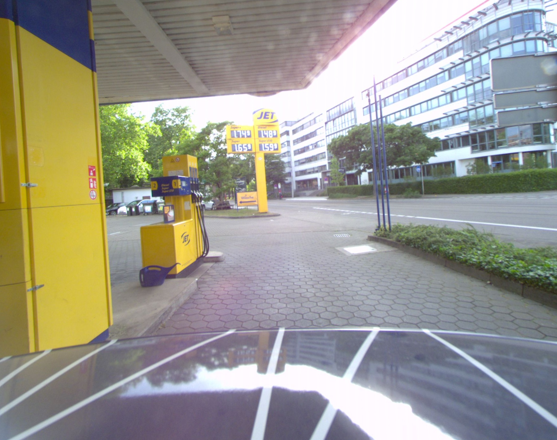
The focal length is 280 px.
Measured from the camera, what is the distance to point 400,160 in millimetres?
28713

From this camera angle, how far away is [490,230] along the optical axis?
33.1ft

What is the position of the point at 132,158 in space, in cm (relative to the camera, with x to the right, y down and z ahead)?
(-1962, -838, 3739)

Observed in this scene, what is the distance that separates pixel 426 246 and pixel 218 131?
24.8 m

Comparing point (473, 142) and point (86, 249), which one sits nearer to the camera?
point (86, 249)

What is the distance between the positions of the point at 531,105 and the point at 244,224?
13.7m

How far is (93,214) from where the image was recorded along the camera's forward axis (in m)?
2.66

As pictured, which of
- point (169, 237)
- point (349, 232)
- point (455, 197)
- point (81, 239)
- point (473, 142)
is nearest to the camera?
point (81, 239)

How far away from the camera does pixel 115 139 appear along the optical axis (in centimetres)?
3953

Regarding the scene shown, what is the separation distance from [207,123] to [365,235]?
2130 cm

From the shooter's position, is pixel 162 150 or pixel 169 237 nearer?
pixel 169 237

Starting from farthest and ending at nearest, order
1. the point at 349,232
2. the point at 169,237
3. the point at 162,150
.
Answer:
the point at 162,150, the point at 349,232, the point at 169,237

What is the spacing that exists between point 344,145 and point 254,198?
675 inches

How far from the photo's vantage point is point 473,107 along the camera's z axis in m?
33.0

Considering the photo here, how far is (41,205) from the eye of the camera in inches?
85.0

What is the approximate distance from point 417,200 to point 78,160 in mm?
27263

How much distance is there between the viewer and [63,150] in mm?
2351

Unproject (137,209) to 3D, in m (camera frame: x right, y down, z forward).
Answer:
(-13.76, -1.09, 27.64)

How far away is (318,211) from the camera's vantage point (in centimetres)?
2252

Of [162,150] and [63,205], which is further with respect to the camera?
[162,150]

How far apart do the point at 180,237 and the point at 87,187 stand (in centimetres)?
250

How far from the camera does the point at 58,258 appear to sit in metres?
2.33

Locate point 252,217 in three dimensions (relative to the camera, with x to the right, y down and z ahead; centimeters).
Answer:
(-172, -21, 1916)
